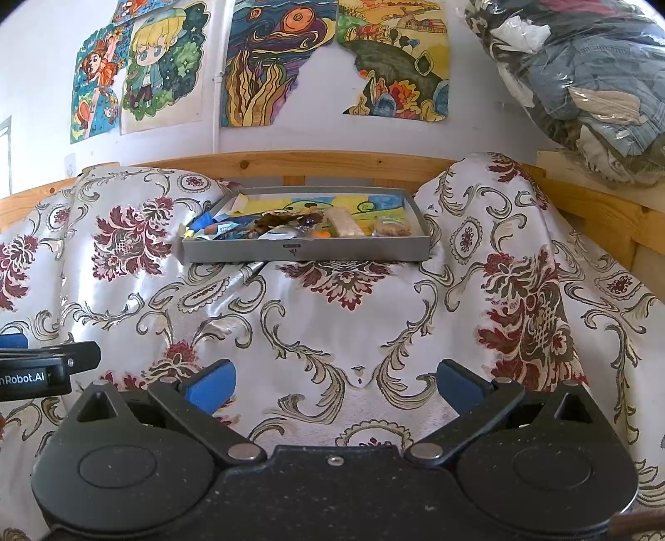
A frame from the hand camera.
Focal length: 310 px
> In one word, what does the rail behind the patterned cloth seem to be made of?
Wood
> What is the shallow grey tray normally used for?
Holding or carrying small items
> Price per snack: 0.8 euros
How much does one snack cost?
One snack costs 0.8 euros.
> I'm checking: the grey tray at (308,251) further than 0.2 metres from the camera? Write 1 for yes and 0 for no.
1
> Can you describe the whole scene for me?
A grey tray holding an assortment of small items rests on a shiny, pale cloth with red and gold floral patterns. Behind it are a wooden rail and a white wall with colourful pictures, and a clear bag stuffed with fabric is at the upper right. Black gripper parts with blue pads are visible at the bottom.
